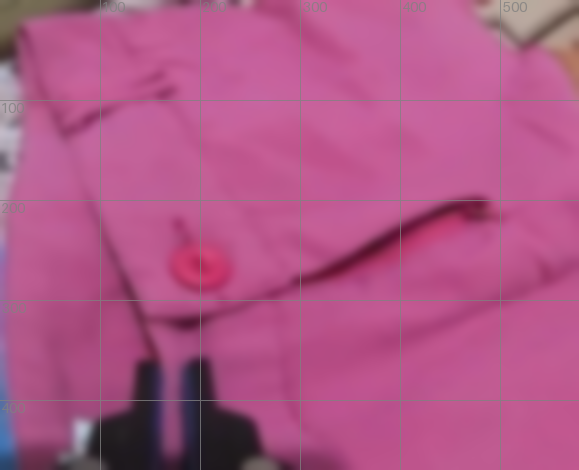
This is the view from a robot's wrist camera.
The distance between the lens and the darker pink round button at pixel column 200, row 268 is 0.130 m.
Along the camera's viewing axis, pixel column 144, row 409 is 0.093 m out.
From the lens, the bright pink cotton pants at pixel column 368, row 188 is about 0.172 m away.
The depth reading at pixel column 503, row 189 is 0.184 m.
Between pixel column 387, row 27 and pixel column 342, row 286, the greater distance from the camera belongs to pixel column 387, row 27.
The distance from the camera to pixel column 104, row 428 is 0.085 m.
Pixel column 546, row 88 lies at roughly 0.243 m from the camera.
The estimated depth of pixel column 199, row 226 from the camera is 0.142 m.
